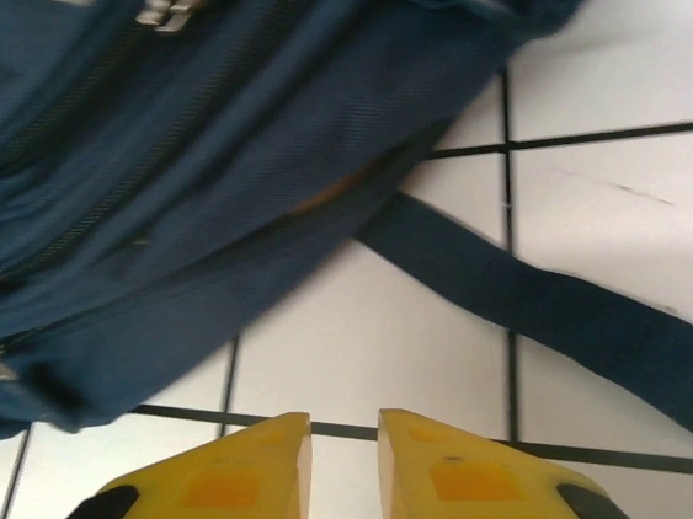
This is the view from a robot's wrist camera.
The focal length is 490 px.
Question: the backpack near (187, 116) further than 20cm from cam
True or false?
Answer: false

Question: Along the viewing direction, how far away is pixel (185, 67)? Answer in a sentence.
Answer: The camera sees pixel (185, 67) at a depth of 11.8cm.

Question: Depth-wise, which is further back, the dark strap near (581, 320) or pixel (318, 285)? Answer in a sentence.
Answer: Of the dark strap near (581, 320) and pixel (318, 285), the one with the larger depth is pixel (318, 285).

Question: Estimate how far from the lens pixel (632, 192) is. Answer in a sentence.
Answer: The camera sees pixel (632, 192) at a depth of 15.4cm.

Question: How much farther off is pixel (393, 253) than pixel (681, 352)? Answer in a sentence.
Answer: Along the optical axis, pixel (393, 253) is offset behind pixel (681, 352) by 4.3cm.

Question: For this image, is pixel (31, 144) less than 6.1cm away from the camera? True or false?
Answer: false

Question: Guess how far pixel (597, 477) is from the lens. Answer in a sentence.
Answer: Along the camera's viewing axis, pixel (597, 477) is 13.3cm out.

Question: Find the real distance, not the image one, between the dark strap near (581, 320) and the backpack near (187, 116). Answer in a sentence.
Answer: Measured point to point, the dark strap near (581, 320) and the backpack near (187, 116) are 12.2cm apart.

